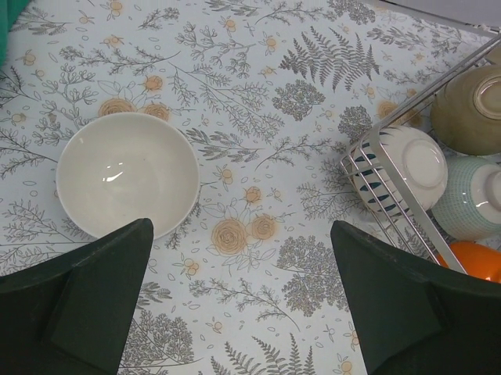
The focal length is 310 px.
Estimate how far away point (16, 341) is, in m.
0.063
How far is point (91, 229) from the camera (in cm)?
25.0
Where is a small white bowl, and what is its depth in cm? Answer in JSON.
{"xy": [127, 168], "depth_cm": 31.2}
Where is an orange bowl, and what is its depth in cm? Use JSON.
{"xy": [481, 261], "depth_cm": 33.7}
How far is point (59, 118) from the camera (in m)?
0.319
